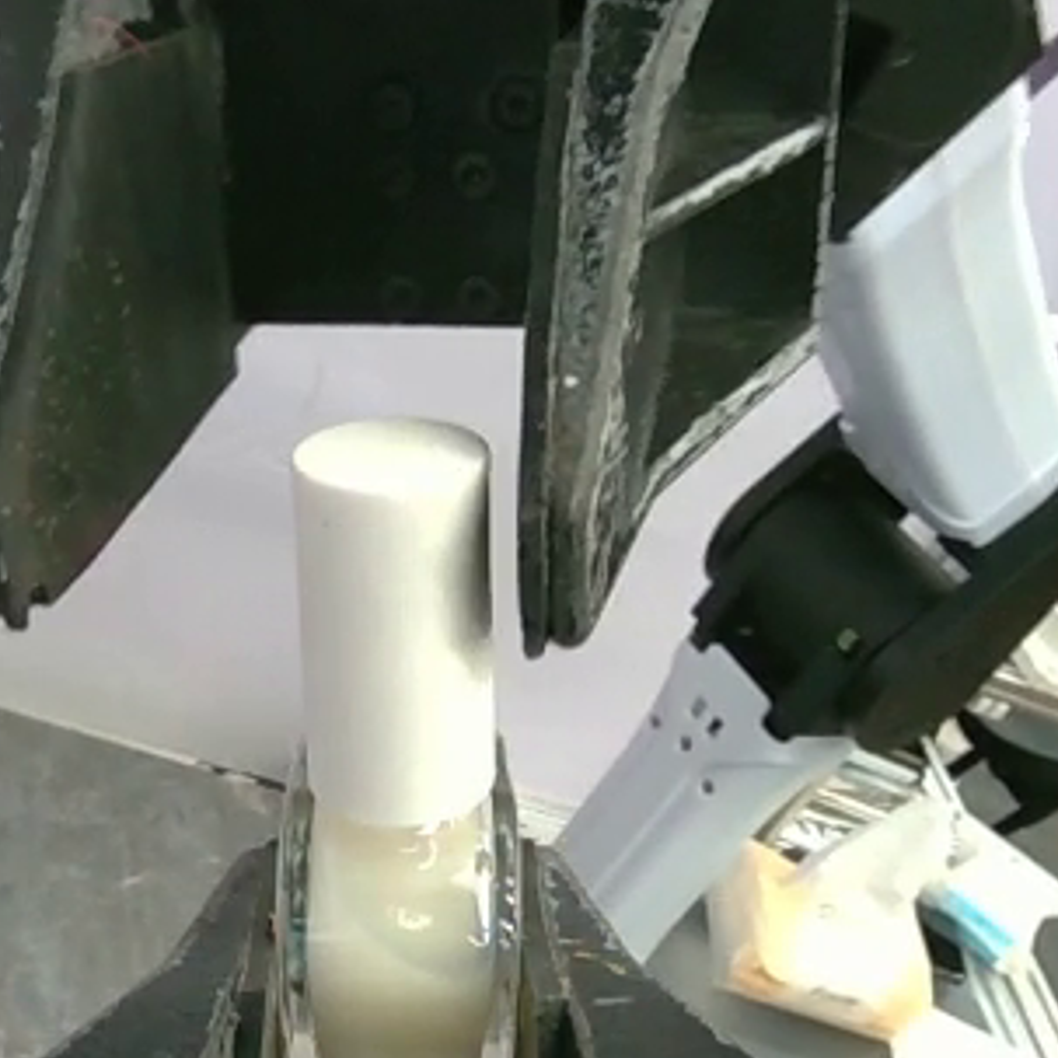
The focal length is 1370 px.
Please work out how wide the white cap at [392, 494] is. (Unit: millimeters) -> ~15 mm
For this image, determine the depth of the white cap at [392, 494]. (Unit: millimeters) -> ~99 mm
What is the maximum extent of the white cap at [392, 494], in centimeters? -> ~3.2 cm
